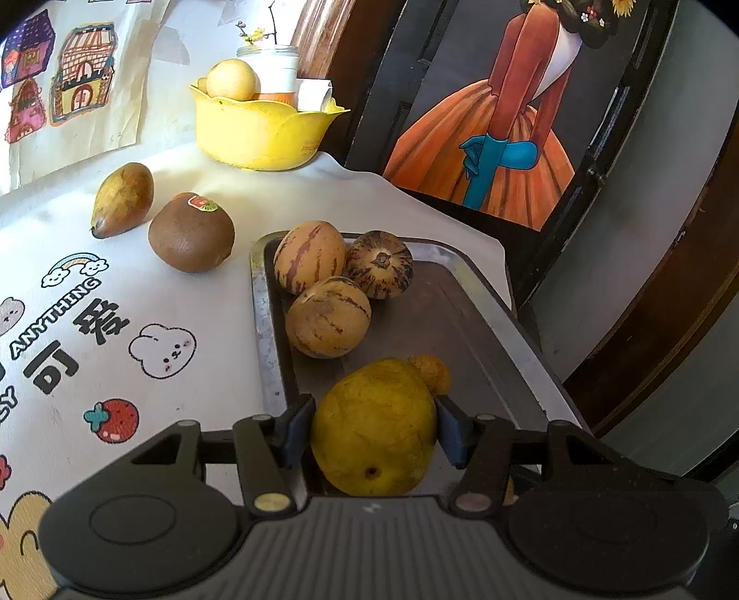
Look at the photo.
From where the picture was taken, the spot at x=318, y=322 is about 17.9 centimetres away.
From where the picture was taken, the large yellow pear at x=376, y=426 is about 11.8 centimetres away.
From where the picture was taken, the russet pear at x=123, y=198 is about 20.2 centimetres away.
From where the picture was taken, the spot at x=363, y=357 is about 21.5 centimetres away.
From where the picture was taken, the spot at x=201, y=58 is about 31.7 centimetres away.
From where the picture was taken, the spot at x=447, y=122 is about 69.3 centimetres away.
